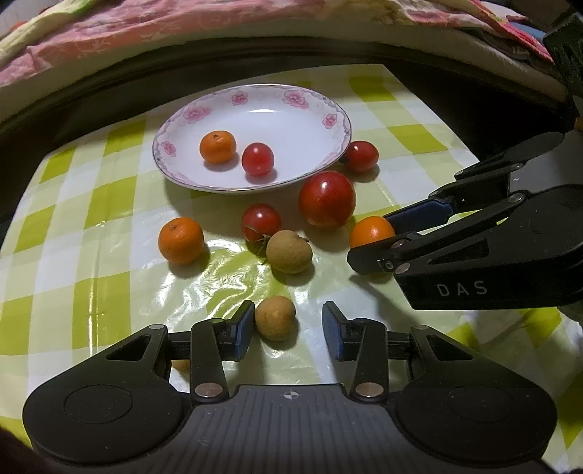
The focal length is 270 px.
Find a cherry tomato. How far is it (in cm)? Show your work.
Pixel: (257, 159)
Opposite edges: (257, 142), (257, 178)
Size in pixels = 178 - 142 = 36 px
Real size: about 2.9 cm
Depth = focal length * real size / size in pixels = 270 * 2.9 / 36 = 21.8 cm
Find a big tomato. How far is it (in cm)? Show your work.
Pixel: (327, 198)
Opposite edges: (327, 170), (327, 229)
Size in pixels = 229 - 170 = 59 px
Real size: about 4.1 cm
Depth = focal length * real size / size in pixels = 270 * 4.1 / 59 = 18.8 cm
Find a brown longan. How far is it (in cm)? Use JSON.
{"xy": [275, 318], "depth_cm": 14.7}
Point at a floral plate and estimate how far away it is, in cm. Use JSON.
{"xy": [329, 109], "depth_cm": 24.6}
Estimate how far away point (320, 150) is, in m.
0.24
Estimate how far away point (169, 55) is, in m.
0.26
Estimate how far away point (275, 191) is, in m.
0.22
